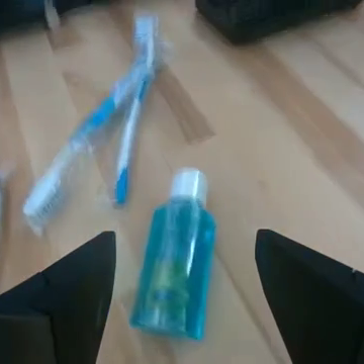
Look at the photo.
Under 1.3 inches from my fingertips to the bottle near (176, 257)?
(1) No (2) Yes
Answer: (1) No
